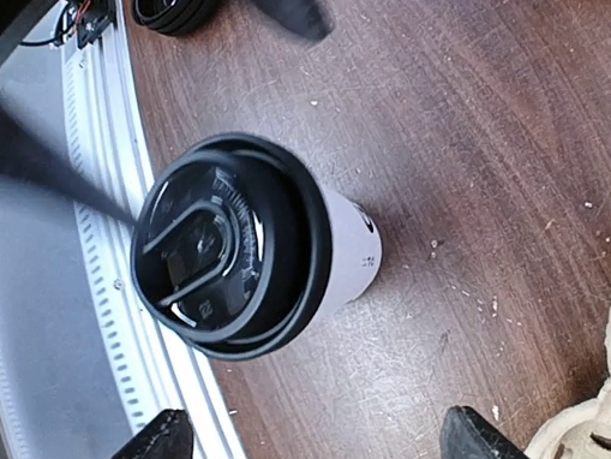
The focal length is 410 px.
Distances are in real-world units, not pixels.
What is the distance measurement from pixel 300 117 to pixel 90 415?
0.373 metres

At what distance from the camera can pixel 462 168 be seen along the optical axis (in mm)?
216

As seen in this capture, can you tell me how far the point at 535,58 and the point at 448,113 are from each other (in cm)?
6.5

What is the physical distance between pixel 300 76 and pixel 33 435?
590 mm

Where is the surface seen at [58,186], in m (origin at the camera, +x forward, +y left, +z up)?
(0.081, 0.056, 0.009)

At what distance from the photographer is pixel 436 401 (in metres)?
0.215

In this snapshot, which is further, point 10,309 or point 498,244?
point 10,309

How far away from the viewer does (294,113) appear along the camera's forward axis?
27.1cm

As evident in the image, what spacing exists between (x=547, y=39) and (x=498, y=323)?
0.550 ft

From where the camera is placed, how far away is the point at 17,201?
1.569 feet

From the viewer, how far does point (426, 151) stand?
227 mm

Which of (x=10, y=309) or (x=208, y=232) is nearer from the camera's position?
(x=208, y=232)

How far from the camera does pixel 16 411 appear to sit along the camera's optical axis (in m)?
0.475

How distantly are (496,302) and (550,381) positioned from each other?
0.056m

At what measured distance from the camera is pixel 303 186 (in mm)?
140

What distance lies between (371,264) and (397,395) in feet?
0.274

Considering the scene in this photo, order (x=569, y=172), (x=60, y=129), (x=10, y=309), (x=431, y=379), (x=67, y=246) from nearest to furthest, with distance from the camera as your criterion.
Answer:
(x=569, y=172), (x=431, y=379), (x=67, y=246), (x=60, y=129), (x=10, y=309)

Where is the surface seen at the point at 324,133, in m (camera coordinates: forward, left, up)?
(0.259, -0.012, 0.062)

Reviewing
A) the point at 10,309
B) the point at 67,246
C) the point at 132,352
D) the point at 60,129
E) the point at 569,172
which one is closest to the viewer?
the point at 569,172

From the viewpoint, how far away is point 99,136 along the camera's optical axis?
0.379 meters

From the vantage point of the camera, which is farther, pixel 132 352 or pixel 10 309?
pixel 10 309

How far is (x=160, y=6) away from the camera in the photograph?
319mm

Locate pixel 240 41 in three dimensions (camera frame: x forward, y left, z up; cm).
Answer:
(30.0, 5.2, 15.0)
